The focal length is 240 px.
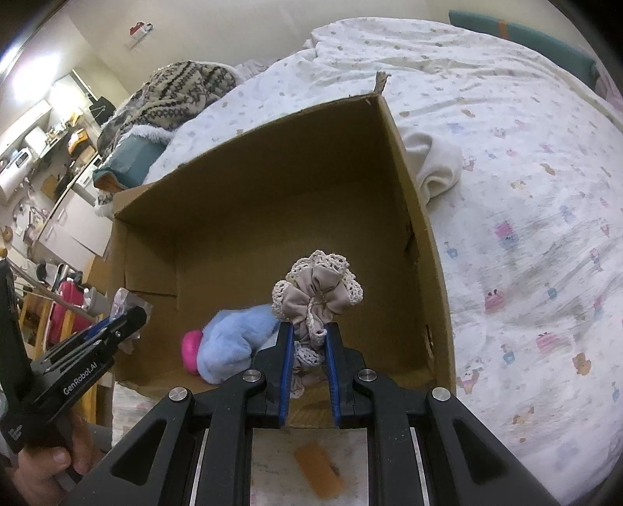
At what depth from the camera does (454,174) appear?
7.57 inches

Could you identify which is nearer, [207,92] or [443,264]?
[443,264]

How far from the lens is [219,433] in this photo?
0.165ft

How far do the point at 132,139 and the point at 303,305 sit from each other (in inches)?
26.07

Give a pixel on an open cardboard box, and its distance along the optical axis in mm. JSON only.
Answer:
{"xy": [272, 187], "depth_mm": 212}

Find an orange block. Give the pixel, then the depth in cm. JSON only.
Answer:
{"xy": [319, 470], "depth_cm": 14.4}

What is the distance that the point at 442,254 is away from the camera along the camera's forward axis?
0.663 ft

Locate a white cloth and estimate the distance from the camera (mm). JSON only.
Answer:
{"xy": [435, 164], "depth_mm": 188}

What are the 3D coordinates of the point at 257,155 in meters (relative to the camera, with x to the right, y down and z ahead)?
(-0.040, -0.086, 0.163)

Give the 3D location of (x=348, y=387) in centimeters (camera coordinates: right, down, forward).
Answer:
(1.3, 4.0, 7.3)

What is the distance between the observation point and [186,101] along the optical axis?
558mm

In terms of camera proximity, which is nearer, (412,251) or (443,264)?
(412,251)

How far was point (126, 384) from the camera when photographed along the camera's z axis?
158 millimetres

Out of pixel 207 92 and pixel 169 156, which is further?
pixel 207 92

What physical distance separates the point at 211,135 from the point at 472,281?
624mm

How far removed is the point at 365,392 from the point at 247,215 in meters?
0.223

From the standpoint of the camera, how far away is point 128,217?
20.2 cm

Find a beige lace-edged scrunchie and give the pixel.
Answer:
(319,289)

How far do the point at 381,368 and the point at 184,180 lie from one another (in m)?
0.226

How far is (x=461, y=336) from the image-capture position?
0.169 metres

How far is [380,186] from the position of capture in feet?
0.674
